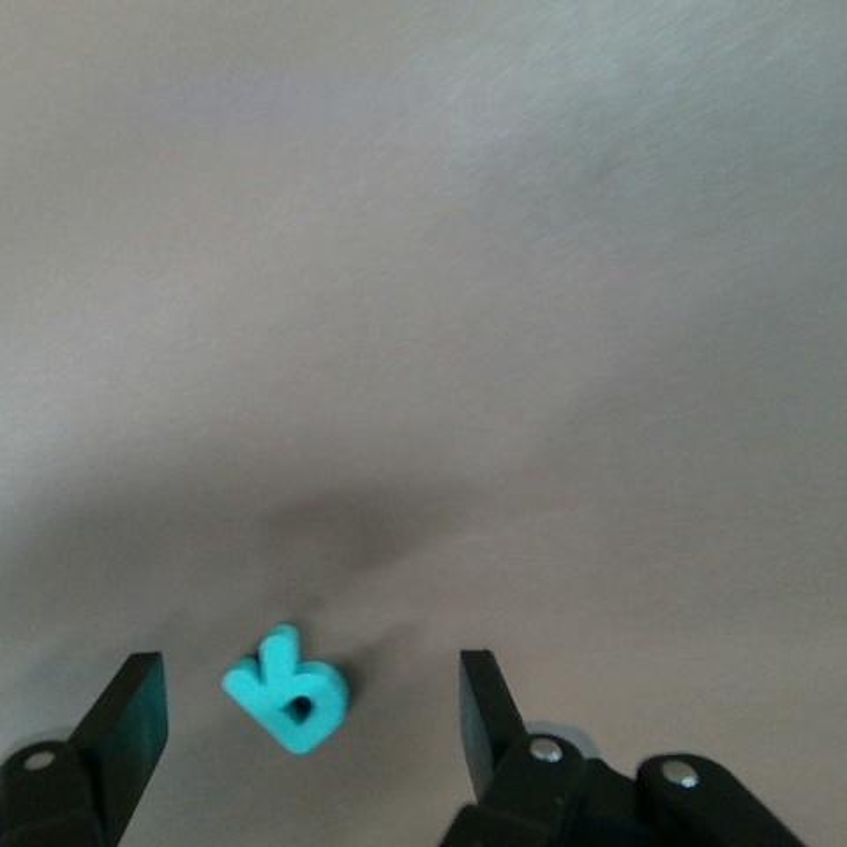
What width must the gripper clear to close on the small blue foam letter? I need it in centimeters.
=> 3.2cm
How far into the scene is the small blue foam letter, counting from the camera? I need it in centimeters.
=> 20.4cm
